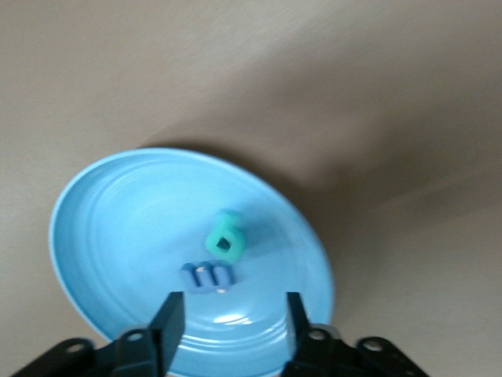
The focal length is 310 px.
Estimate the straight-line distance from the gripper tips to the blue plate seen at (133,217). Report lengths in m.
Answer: approx. 0.097m
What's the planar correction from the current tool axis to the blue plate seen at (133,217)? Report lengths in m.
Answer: left: 0.073m and up: 0.040m
